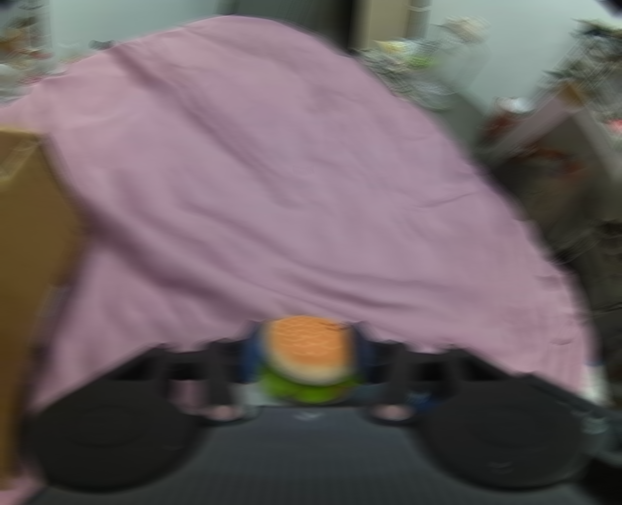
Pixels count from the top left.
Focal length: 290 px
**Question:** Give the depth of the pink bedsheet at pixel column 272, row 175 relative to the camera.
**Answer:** 23.0 centimeters

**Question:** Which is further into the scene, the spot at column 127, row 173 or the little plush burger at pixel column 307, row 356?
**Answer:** the spot at column 127, row 173

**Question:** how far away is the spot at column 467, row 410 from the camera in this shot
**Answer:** 5.5 centimeters

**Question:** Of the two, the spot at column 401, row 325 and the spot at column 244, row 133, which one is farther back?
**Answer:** the spot at column 244, row 133

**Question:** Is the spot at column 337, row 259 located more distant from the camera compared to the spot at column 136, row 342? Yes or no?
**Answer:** yes

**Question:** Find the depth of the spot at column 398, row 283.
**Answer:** 22.0 centimeters

